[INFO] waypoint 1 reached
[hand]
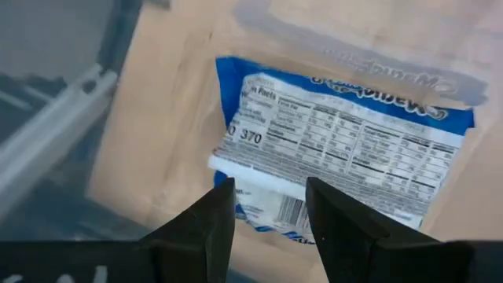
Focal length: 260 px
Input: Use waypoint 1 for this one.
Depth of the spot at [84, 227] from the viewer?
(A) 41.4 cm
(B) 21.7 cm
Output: B
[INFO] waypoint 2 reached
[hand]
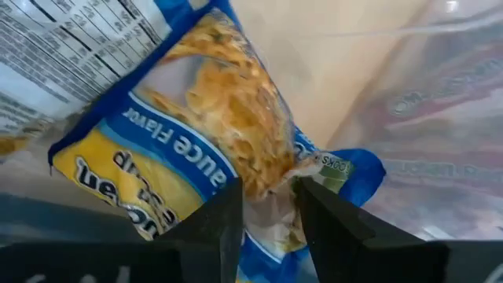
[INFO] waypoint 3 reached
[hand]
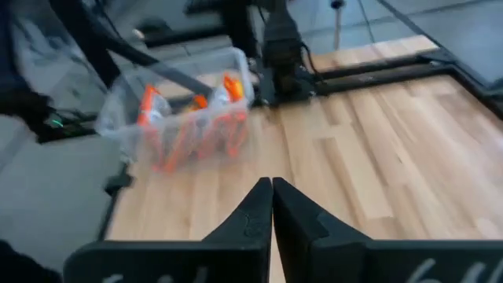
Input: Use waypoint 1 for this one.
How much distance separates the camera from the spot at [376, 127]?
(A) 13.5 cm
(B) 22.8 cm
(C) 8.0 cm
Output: A
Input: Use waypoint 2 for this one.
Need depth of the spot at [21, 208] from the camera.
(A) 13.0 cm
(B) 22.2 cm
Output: A
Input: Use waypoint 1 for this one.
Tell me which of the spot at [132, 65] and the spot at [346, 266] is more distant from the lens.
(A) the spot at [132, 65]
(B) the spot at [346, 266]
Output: A
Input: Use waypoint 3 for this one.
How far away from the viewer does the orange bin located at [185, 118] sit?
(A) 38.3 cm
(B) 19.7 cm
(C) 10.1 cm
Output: A
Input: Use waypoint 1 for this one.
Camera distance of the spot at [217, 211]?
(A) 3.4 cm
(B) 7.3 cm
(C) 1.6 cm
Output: B
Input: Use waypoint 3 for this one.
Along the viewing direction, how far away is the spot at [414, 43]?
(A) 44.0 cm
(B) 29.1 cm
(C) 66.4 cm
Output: C
